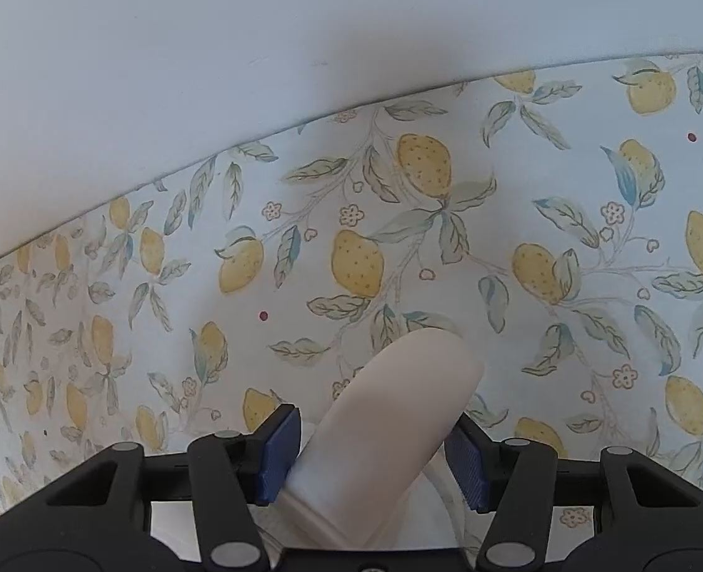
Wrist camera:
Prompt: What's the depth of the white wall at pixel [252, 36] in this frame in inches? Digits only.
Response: 8.8

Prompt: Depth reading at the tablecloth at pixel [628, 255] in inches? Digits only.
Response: 9.2

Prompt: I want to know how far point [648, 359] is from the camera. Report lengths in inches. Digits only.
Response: 8.8

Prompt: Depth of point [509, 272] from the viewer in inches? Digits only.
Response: 10.1

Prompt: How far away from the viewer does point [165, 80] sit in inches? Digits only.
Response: 9.7

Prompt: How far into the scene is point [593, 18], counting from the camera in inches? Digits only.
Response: 8.4

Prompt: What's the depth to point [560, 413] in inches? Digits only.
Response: 9.4

